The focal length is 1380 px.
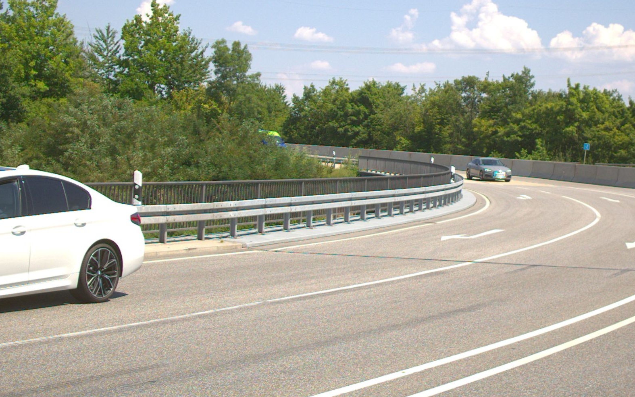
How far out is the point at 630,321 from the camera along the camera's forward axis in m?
14.9

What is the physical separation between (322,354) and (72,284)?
13.2ft

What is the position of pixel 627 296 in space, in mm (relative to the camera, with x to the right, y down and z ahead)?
(3995, 1254, 17747)

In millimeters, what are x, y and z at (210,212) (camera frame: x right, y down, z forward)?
(-1897, 249, 24471)

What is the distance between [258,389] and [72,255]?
17.8 ft

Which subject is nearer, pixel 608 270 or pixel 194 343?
pixel 194 343

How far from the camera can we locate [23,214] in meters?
14.2

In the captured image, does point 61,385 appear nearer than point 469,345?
Yes

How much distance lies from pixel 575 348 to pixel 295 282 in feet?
22.2

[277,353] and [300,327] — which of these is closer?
[277,353]

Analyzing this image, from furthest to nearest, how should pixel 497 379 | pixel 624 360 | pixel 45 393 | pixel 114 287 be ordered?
1. pixel 114 287
2. pixel 624 360
3. pixel 497 379
4. pixel 45 393

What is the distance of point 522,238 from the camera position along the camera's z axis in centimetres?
2989

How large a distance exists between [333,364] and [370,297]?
5777 millimetres

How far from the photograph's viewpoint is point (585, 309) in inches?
631

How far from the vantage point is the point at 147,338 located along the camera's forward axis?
41.8ft

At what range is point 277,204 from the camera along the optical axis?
27.1m

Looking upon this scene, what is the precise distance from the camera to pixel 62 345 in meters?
12.1

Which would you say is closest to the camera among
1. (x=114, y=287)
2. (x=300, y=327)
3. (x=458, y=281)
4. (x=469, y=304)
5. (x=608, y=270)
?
(x=300, y=327)

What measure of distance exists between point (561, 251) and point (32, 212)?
14.2 meters

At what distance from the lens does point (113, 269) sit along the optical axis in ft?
50.5

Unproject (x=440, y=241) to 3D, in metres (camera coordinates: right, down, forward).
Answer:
(2.52, 0.88, 28.32)

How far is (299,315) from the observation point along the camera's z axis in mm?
14747

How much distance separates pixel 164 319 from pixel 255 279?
4.77m
